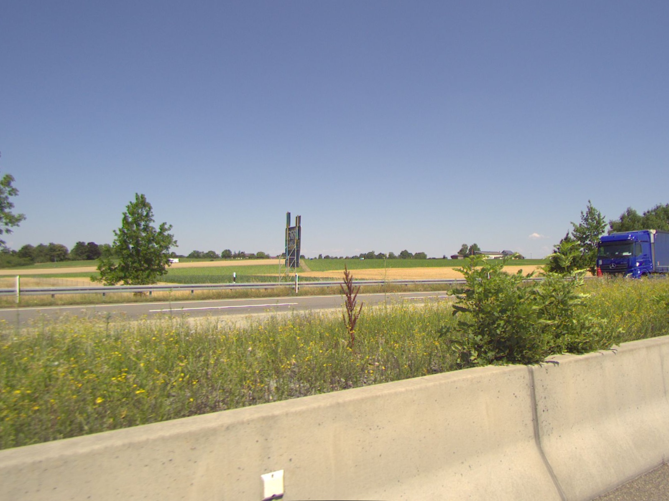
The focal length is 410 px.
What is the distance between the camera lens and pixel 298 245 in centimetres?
2572

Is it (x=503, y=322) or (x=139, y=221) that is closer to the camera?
(x=503, y=322)

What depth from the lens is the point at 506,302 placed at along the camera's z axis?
2728 millimetres

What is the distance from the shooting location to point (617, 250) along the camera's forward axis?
28.3m

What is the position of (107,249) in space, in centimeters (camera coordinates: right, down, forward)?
(-1199, -4, 2186)

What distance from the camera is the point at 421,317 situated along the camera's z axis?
15.5 feet

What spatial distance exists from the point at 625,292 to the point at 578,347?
147 inches

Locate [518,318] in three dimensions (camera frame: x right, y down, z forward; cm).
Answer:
(139, 49, 309)

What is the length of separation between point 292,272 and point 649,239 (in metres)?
25.1

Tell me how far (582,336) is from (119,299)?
1915 cm

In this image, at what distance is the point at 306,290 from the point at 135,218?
10331mm

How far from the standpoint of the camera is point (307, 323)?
4106mm

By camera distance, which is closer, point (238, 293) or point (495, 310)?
point (495, 310)

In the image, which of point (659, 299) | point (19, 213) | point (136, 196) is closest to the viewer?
point (659, 299)

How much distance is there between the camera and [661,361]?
353 cm

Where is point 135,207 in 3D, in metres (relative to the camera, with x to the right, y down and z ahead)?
(-10.98, -2.27, 22.86)

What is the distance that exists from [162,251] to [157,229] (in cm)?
122

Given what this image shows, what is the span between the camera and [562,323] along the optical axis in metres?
3.13

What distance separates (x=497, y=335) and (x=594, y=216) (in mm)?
47617

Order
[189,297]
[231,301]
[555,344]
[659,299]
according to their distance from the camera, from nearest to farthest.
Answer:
[555,344] → [659,299] → [231,301] → [189,297]

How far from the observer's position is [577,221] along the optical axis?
45.3 meters

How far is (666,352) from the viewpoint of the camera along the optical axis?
3565 mm

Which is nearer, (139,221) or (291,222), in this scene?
(139,221)
